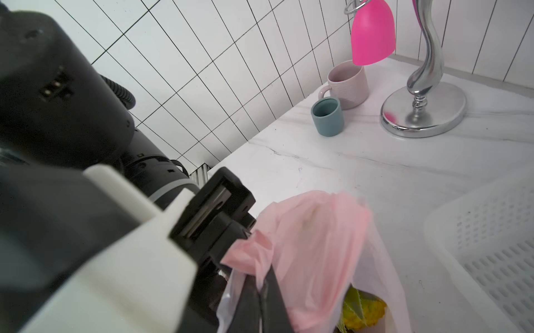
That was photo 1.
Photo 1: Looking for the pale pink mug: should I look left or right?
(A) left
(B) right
(B) right
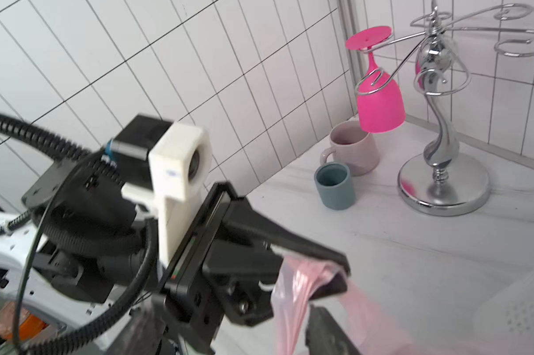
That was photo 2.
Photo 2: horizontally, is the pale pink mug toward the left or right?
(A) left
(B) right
(B) right
